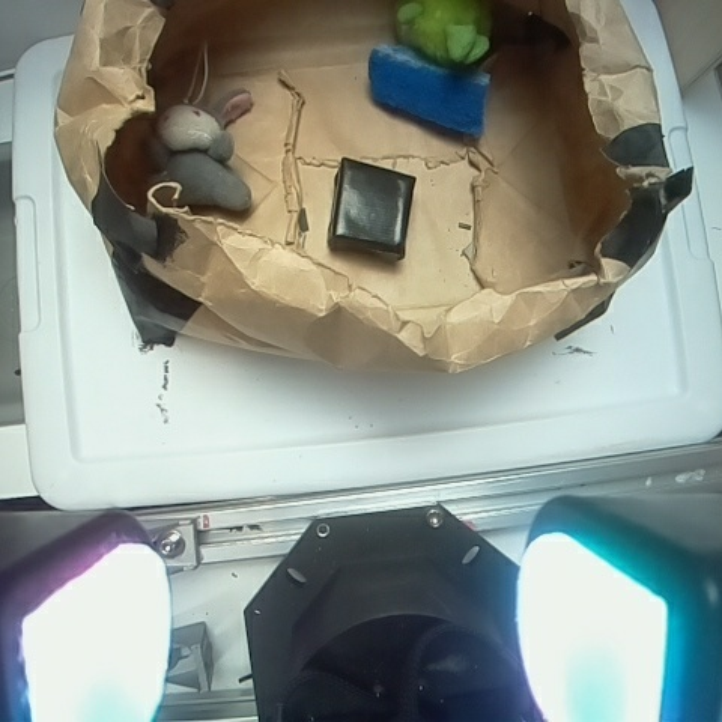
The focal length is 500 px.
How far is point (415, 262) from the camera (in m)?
0.290
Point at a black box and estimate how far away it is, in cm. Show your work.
Location: (370, 208)
Endpoints: (365, 252), (377, 166)
Size in pixels = sqrt((377 - 365)**2 + (252 - 166)**2) = 87 px
Physical size ~ 4.8 cm
Distance from the camera = focal length * physical size / size in pixels = 500 * 4.8 / 87 = 27.6 cm
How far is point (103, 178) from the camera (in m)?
0.173
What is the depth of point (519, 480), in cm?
28.1
